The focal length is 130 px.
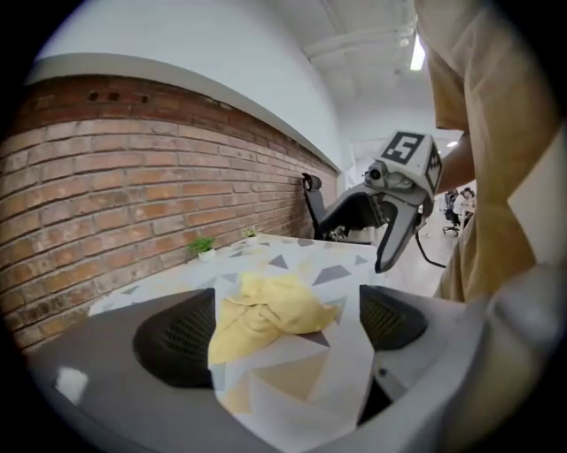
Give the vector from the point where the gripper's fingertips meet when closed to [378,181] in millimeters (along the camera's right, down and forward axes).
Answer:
(128, -116, 54)

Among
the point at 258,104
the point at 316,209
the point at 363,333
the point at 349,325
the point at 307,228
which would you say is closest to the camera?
the point at 363,333

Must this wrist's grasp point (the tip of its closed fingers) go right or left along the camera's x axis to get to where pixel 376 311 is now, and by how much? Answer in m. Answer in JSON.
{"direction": "right", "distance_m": 0.058}

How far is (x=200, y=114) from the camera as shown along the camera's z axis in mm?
402

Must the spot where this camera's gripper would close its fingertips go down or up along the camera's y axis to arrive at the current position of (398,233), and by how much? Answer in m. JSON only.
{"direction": "up", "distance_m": 0.045}

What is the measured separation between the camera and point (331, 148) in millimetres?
1720

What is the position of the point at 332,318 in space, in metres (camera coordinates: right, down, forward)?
(0.083, 0.164, 0.196)

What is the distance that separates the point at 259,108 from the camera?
527 millimetres

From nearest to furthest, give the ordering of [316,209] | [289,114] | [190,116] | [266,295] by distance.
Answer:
1. [266,295]
2. [190,116]
3. [289,114]
4. [316,209]

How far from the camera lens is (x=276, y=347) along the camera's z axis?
0.507ft

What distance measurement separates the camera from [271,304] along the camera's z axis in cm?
22.2

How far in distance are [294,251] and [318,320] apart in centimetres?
31.0

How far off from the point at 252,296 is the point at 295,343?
0.435 feet

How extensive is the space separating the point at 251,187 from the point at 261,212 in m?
0.167

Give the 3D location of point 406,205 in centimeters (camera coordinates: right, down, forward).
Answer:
(14.6, -2.3, 12.7)

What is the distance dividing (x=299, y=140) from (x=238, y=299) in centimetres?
115.0

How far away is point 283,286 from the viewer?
29.6 cm

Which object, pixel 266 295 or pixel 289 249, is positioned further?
pixel 289 249

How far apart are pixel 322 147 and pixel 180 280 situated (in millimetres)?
1592

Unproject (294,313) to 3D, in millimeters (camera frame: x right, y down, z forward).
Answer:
(16, 151, 202)

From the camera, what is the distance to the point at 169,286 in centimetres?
28.6

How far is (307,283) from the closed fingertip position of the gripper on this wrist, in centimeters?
21.9

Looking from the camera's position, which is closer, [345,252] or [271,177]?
[345,252]

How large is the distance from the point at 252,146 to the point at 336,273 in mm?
742

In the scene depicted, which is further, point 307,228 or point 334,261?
point 307,228

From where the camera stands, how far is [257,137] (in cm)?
69.6

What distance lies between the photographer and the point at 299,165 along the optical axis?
1.177 metres
